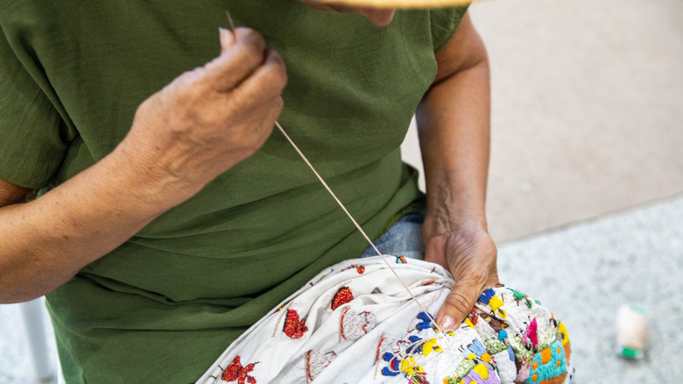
the spool of thread long side ... 0.054m.
required jaw opening for the spool of thread ... 0.031m.
the spool of thread distance from viewpoint ... 0.948m.
